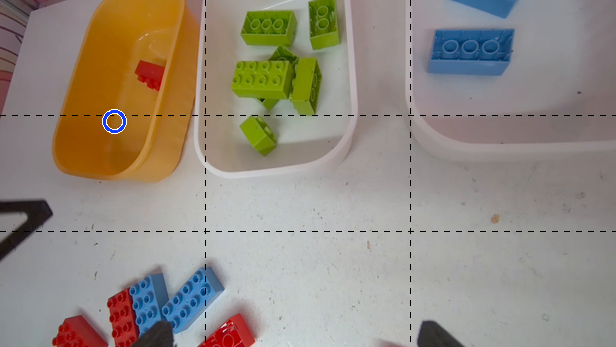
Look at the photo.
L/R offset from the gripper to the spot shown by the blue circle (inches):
left by 10.4
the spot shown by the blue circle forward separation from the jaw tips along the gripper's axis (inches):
13.2
